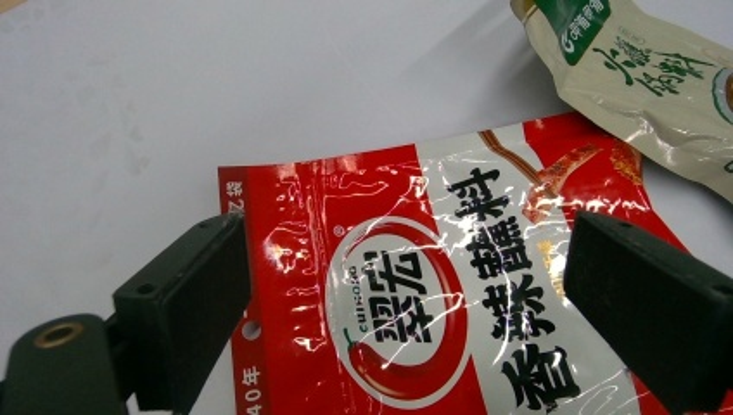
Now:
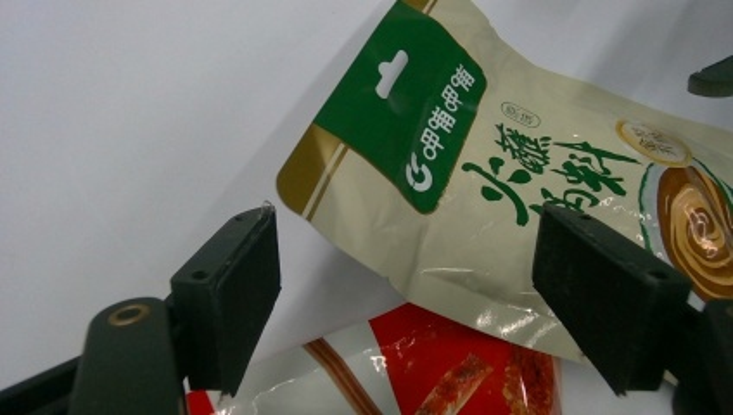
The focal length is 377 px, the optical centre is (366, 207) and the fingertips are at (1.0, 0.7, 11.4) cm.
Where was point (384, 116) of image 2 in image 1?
[553, 6]
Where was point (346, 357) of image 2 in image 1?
[505, 142]
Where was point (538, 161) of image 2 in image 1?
[641, 60]
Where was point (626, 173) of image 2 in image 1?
[705, 70]
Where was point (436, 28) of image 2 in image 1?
out of view
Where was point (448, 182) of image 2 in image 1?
[583, 54]
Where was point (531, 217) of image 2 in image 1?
[635, 83]
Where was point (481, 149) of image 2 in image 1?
[605, 44]
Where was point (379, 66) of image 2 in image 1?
out of view
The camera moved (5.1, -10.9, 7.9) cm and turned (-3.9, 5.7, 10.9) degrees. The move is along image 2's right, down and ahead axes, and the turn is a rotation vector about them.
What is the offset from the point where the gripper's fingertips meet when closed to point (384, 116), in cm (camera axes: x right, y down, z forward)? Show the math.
Match in image 1: (553, 6)
Lens distortion: small
With the camera's turn undone = (553, 6) rotated by (3.9, -5.7, -10.9) degrees = (472, -48)
Shift in y = -48 - 116 = -164 px
Pixels from centre = -48 - 207 = -255 px
Depth = (focal length * move down - pixels from centre * move ahead) / shift = (377 * (-10.9) - (-255) * 7.9) / (-164) = (-4109.3 - (-2014.5)) / (-164) = -2094.8 / (-164) = 12.8 cm
Right of the camera = (x - centre x) * depth / focal length = (384 - 366) * 12.8 / 377 = 0.6 cm
Down from the camera = (y - centre y) * depth / focal length = (116 - 207) * 12.8 / 377 = -3.1 cm
From the fingertips = (right, down, depth) - fingertips = (0.6, -3.1, 12.8) - (1.0, 0.7, 11.4) = (-0.4, -3.8, 1.4) cm
Would the fingertips close on that exact spot? no
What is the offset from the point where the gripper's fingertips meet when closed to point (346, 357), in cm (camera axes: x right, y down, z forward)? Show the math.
Match in image 1: (505, 142)
Lens distortion: small
With the camera's turn undone = (505, 142) rotated by (3.9, -5.7, -10.9) degrees = (449, 96)
Shift in y = 96 - 357 = -261 px
Pixels from centre = 96 - 207 = -111 px
Depth = (focal length * move down - pixels from centre * move ahead) / shift = (377 * (-10.9) - (-111) * 7.9) / (-261) = (-4109.3 - (-876.9)) / (-261) = -3232.4 / (-261) = 12.4 cm
Right of the camera = (x - centre x) * depth / focal length = (346 - 366) * 12.4 / 377 = -0.7 cm
Down from the camera = (y - centre y) * depth / focal length = (357 - 207) * 12.4 / 377 = 4.9 cm
From the fingertips = (right, down, depth) - fingertips = (-0.7, 4.9, 12.4) - (1.0, 0.7, 11.4) = (-1.7, 4.2, 1.0) cm
Would the fingertips close on that exact spot? no
